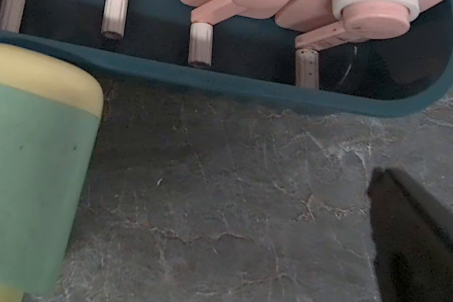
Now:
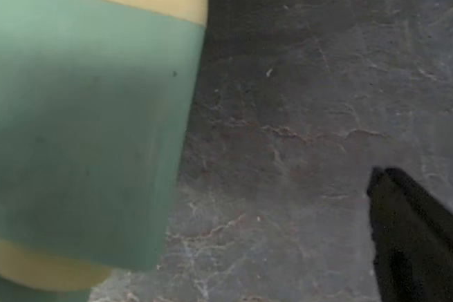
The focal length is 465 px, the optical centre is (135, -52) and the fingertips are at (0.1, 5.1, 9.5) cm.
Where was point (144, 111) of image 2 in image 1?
[50, 171]
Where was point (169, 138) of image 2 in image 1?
[67, 195]
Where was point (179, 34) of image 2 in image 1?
[82, 121]
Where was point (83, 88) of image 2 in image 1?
[11, 153]
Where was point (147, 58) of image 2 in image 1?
[57, 135]
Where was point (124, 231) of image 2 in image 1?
[27, 261]
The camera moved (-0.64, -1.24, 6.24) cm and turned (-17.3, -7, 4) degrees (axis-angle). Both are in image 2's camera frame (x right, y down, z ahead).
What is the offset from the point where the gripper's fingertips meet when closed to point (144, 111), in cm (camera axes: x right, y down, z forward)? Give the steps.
In image 1: (50, 171)
Lens distortion: small, but non-square pixels can throw off triangulation
Depth ≈ 10.0 cm
Right of the camera ≈ 0.2 cm
Down from the camera ≈ 3.3 cm
From the fingertips = (right, down, depth) − fingertips = (0.2, 3.3, 10.0) − (0.1, 5.1, 9.5) = (0.1, -1.8, 0.5) cm
If I closed now, would that point be between the fingertips? maybe
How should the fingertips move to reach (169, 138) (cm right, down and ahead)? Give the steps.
In image 1: (67, 195)
Lens distortion: small, but non-square pixels can throw off triangulation
Depth ≈ 10.1 cm
Right of the camera ≈ 0.7 cm
Down from the camera ≈ 3.9 cm
From the fingertips = (right, down, depth) − fingertips = (0.7, 3.9, 10.1) − (0.1, 5.1, 9.5) = (0.6, -1.2, 0.6) cm
If I closed now, would that point be between the fingertips? maybe
